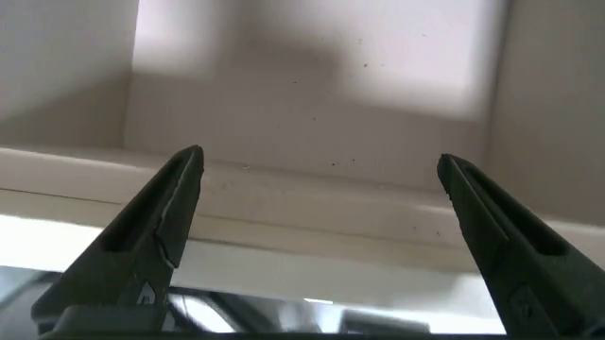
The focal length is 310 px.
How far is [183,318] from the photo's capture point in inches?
17.66
